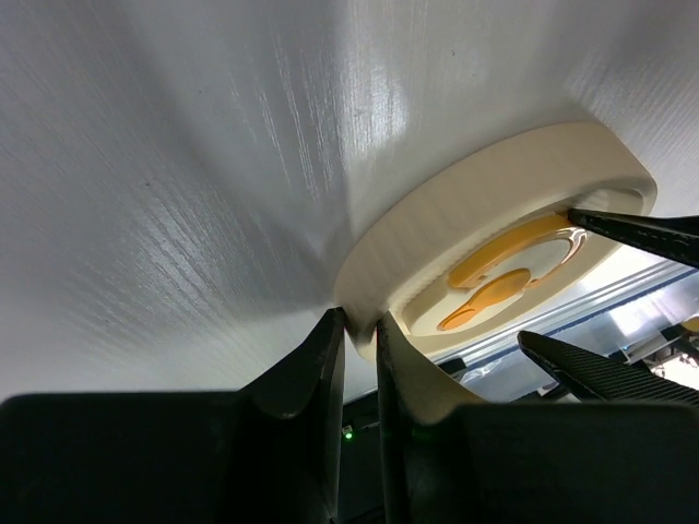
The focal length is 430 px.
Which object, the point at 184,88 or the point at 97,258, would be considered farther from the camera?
the point at 97,258

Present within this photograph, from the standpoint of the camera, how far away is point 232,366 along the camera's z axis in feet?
0.55

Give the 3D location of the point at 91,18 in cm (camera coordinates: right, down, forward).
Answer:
(-3.3, -3.1, 5.3)

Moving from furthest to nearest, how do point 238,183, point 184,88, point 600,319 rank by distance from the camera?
point 600,319, point 238,183, point 184,88

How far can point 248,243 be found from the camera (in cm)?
10.5

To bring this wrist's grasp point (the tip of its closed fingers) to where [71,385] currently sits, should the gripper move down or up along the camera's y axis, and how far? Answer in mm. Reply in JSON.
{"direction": "down", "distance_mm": 19}

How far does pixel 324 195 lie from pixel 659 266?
0.35 meters

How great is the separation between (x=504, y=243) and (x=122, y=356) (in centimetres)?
11.9

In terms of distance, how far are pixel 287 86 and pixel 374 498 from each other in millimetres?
281

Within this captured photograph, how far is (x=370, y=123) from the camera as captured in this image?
8.8 cm

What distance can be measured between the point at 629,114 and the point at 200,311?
0.454 feet

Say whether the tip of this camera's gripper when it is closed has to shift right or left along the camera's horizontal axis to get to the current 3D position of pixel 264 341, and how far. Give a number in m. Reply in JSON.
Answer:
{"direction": "left", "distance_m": 0.035}

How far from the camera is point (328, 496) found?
8.3cm

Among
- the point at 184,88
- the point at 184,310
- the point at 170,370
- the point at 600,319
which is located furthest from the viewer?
the point at 600,319

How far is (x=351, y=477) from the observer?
11.43 inches

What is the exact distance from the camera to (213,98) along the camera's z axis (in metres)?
0.07

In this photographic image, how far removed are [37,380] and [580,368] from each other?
6.31 inches

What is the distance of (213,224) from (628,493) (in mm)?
86

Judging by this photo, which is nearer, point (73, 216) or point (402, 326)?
point (73, 216)

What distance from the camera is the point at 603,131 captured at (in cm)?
11.6

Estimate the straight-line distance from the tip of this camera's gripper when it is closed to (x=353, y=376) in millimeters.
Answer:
114

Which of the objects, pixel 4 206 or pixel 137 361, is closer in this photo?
pixel 4 206

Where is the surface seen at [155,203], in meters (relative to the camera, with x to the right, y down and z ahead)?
(-0.039, -0.012, 0.083)

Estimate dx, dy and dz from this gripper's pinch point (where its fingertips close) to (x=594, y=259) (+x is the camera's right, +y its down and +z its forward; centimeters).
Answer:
(9.6, -2.1, 2.2)

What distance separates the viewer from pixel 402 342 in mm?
107

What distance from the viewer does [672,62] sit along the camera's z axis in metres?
0.11

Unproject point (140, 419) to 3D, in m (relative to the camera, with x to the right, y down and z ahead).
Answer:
(-0.017, 0.012, 0.033)
